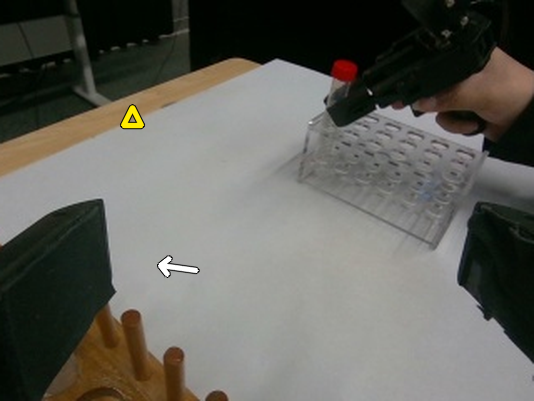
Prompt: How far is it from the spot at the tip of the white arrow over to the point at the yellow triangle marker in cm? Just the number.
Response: 30.4

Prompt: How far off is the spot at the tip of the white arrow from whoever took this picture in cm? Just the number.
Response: 29.8

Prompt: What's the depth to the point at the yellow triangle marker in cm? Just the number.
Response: 52.0

